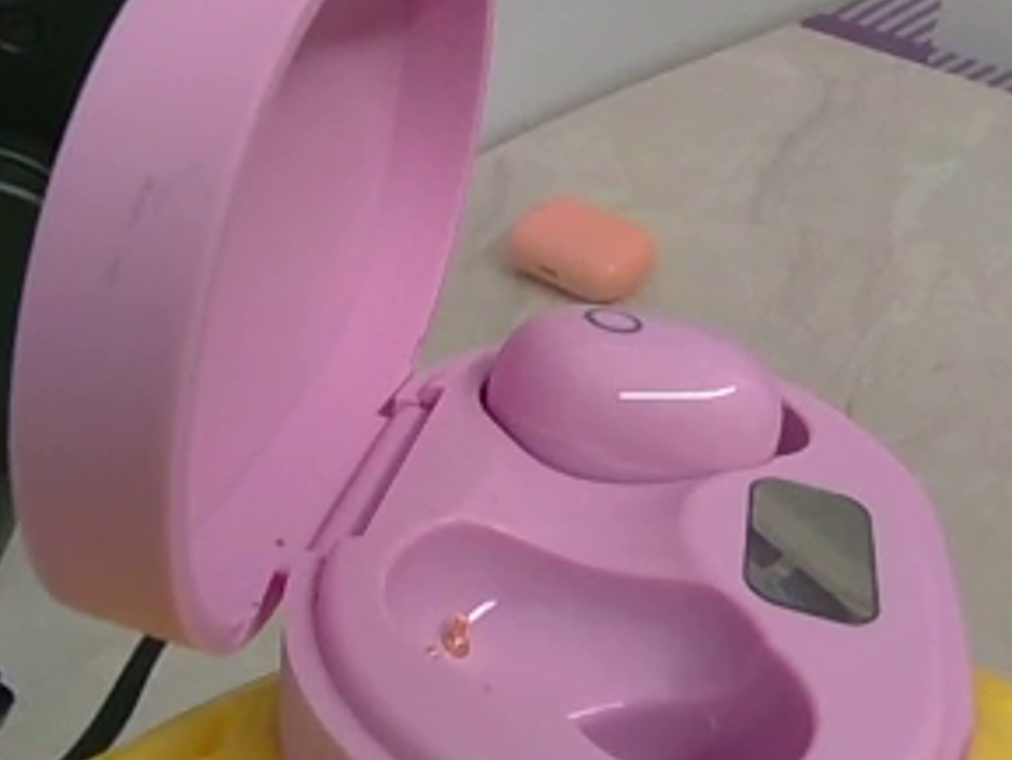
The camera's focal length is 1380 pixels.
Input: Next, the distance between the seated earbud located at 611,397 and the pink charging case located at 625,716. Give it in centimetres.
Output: 2.3
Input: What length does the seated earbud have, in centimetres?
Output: 2.1
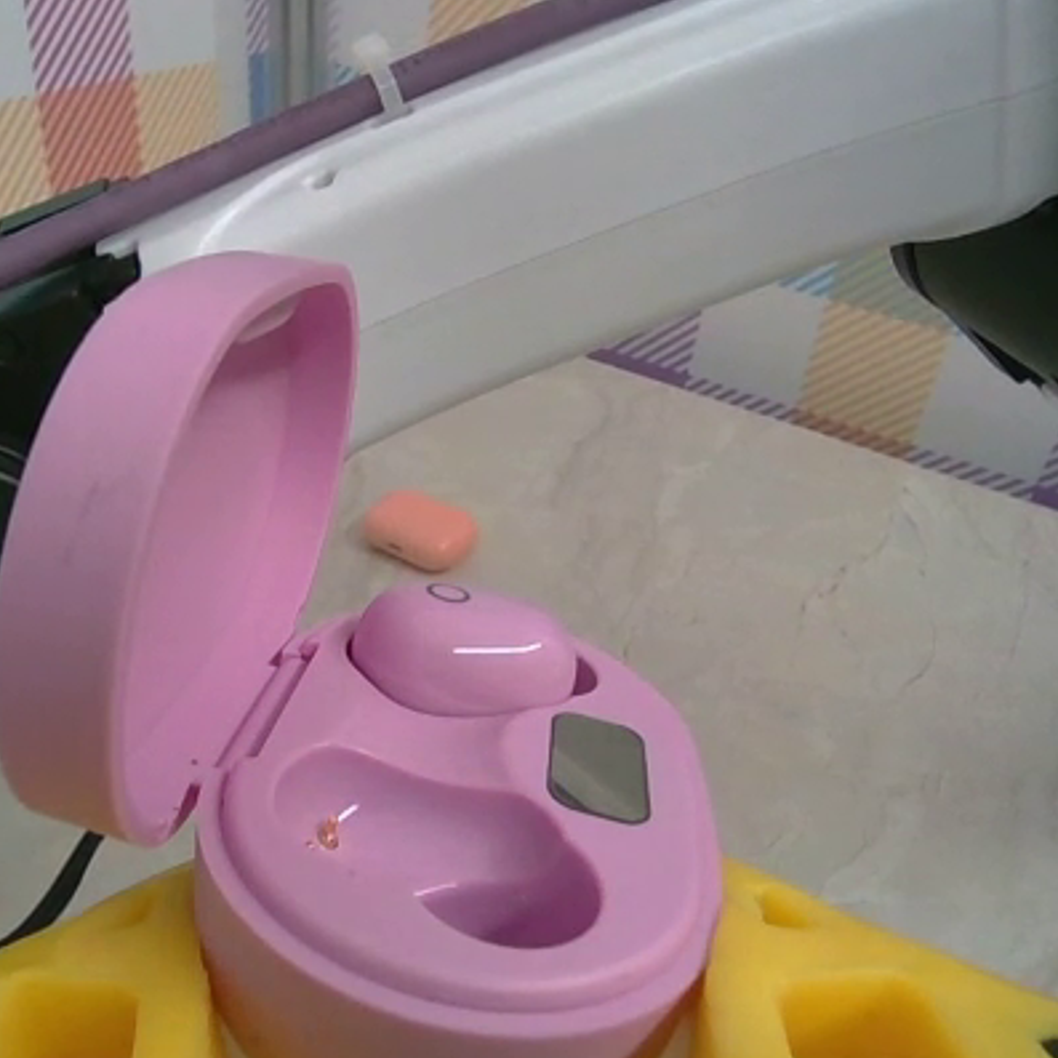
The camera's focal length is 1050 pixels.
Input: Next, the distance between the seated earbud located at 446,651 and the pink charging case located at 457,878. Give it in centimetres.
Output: 2.2
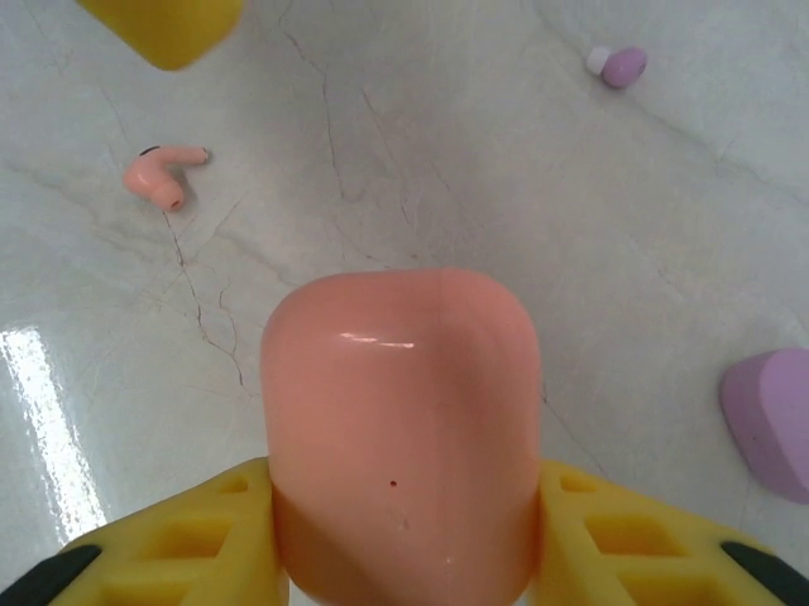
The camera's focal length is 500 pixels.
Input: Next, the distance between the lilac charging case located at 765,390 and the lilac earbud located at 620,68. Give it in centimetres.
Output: 15.3
